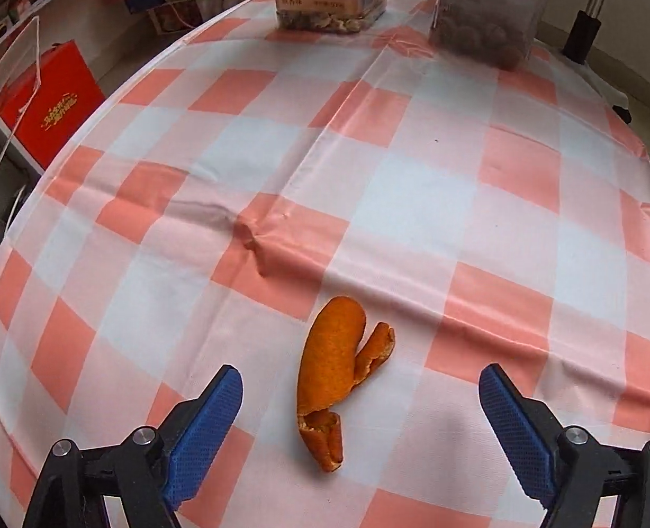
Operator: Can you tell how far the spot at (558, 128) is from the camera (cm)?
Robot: 18.3 cm
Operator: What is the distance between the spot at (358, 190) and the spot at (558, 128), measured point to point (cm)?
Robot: 16.8 cm
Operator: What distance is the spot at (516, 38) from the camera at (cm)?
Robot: 19.7 cm
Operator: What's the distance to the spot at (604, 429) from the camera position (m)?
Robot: 0.101 m
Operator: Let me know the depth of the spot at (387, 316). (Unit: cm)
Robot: 14.1 cm
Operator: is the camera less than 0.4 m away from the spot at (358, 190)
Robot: Yes
